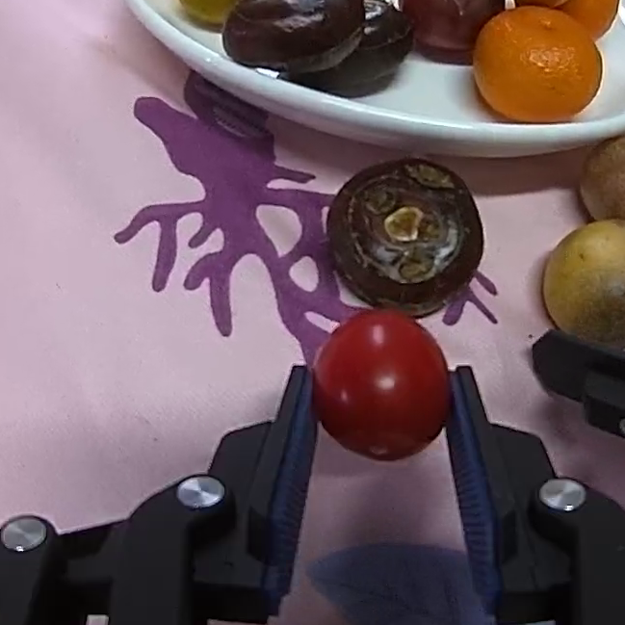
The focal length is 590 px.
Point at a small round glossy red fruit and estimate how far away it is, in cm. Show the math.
Pixel: (380, 374)
Opposite edges: (381, 310), (381, 460)
Span in the image = 460 - 310 = 150 px
Real span: about 2.9 cm
Depth = focal length * real span / span in the image = 590 * 2.9 / 150 = 11.4 cm
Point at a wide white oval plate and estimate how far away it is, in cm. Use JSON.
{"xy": [445, 95], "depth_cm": 21.2}
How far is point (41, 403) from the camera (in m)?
0.13
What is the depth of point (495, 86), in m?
0.19
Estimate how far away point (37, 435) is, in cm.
12.3
